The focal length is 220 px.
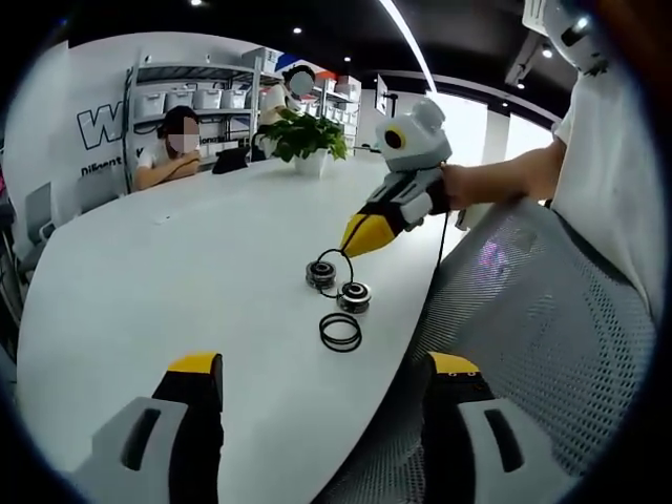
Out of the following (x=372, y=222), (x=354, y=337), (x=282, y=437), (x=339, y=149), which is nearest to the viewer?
(x=282, y=437)

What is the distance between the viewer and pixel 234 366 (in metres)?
0.17

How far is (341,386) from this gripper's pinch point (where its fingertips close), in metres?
0.08

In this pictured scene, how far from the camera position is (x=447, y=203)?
249 mm

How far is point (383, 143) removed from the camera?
0.735 ft

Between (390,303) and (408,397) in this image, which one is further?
(390,303)

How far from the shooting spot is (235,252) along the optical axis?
345mm

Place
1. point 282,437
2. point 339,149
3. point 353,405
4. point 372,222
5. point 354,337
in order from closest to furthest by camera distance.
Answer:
point 282,437, point 353,405, point 372,222, point 354,337, point 339,149

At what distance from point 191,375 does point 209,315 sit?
0.559 ft

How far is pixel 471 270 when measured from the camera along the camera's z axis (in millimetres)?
263

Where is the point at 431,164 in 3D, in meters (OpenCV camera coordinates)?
(0.107, -0.097, 0.204)

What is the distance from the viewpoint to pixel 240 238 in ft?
1.28

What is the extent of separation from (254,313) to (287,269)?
0.317 feet

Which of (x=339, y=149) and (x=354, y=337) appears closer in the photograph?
(x=354, y=337)

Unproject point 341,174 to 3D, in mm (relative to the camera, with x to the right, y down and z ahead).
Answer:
(54, -390, 1026)

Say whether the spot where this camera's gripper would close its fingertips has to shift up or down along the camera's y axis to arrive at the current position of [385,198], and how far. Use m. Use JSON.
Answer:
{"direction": "up", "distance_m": 0.120}

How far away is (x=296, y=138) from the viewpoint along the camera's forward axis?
82.7cm

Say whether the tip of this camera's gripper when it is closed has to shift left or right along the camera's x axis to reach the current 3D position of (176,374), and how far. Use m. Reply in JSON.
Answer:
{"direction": "left", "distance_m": 0.073}

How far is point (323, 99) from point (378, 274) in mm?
3803

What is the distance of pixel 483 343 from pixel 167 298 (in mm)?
367

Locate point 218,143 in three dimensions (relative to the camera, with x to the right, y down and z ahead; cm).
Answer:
(-137.9, -138.2, 223.7)

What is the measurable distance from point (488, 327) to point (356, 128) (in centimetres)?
545.1

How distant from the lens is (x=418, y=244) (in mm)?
435

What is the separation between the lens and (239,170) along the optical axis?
40.10 inches

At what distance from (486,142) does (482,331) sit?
6150 mm

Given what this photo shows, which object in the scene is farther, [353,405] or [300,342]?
[300,342]

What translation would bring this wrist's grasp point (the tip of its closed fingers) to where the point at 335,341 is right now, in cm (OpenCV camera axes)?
(0.2, 3.0, 9.8)
